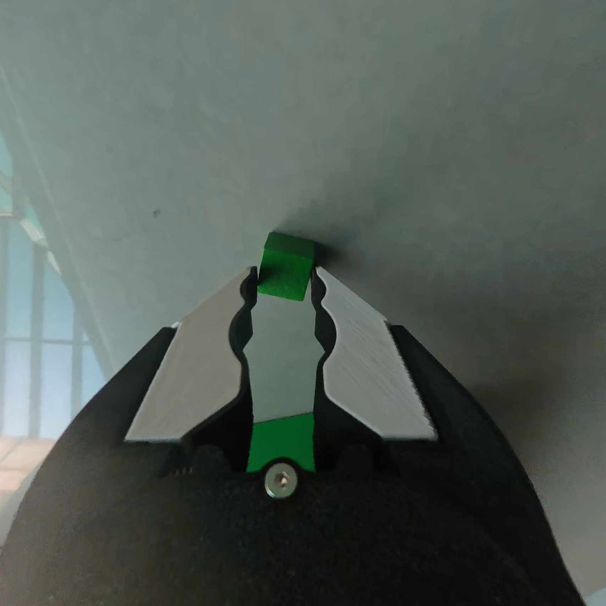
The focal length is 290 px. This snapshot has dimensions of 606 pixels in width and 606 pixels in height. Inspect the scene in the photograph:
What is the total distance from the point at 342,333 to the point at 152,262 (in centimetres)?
12.9

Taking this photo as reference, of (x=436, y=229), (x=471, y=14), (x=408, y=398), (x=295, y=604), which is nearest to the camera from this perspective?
(x=295, y=604)

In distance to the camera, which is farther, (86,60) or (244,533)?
(86,60)

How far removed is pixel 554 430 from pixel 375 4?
300mm

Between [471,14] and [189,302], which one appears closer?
[471,14]

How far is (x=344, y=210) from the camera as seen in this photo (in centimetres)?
15.0

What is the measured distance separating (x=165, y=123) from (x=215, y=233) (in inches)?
2.15

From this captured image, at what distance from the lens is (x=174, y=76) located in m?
0.12

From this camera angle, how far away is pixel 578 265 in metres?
0.16

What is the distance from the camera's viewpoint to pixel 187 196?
146 millimetres

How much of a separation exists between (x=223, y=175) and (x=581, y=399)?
28.5 cm

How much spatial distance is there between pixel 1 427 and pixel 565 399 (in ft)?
1.54

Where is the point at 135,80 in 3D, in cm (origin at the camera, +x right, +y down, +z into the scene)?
(-7.4, -9.8, 12.0)

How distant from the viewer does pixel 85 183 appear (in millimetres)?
142

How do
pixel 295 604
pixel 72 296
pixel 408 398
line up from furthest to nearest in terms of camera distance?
pixel 72 296
pixel 408 398
pixel 295 604

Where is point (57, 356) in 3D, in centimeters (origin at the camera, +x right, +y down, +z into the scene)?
(-18.4, 4.0, 20.5)

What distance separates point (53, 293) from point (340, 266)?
184 mm

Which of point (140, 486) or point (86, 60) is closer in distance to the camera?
point (140, 486)

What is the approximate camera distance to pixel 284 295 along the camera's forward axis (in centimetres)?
14.7

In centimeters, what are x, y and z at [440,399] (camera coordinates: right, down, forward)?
(3.4, 2.4, 7.4)

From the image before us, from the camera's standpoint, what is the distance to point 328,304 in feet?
0.35

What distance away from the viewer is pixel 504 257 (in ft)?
0.53

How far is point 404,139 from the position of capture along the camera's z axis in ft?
0.44
